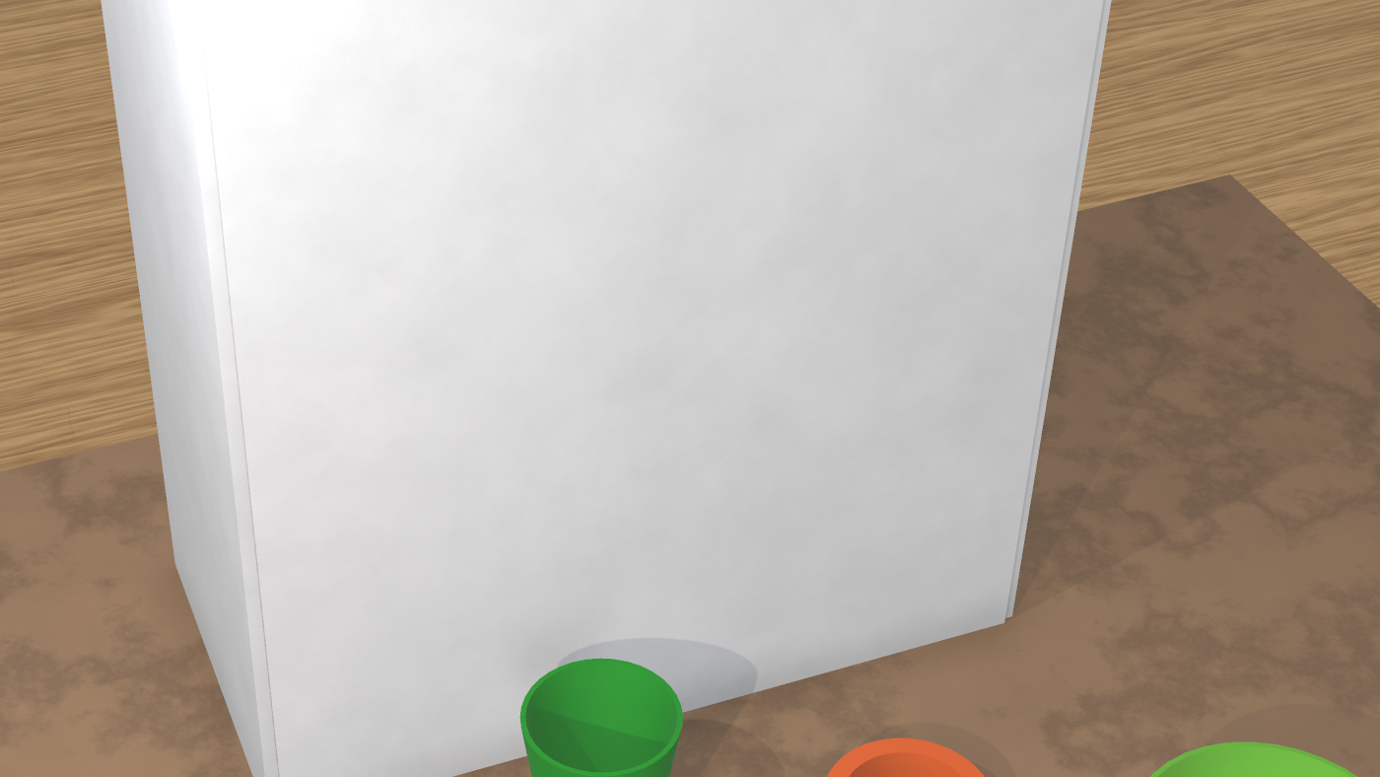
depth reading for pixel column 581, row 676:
1.35 m.
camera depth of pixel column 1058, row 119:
1.29 m.
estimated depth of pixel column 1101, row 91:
3.59 m.
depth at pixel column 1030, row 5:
1.23 m.
